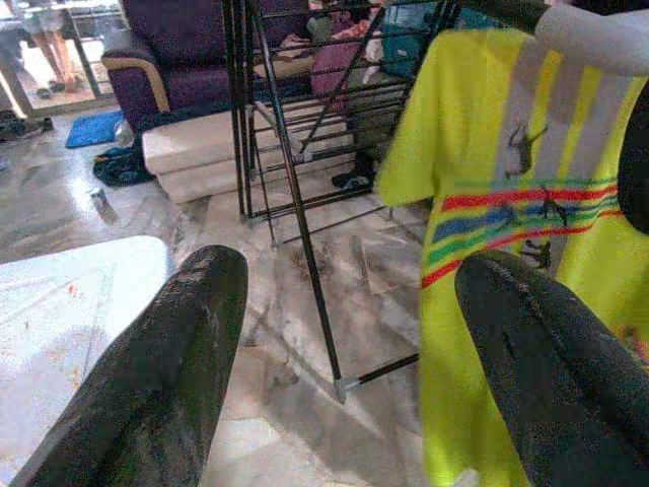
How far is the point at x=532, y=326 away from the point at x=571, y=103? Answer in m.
0.309 m
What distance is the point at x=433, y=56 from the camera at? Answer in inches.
14.0 in
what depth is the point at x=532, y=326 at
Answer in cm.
6.9 cm
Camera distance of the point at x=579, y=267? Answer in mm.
365 mm
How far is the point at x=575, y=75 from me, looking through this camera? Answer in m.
0.302 m
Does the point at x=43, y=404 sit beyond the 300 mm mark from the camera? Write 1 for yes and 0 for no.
0
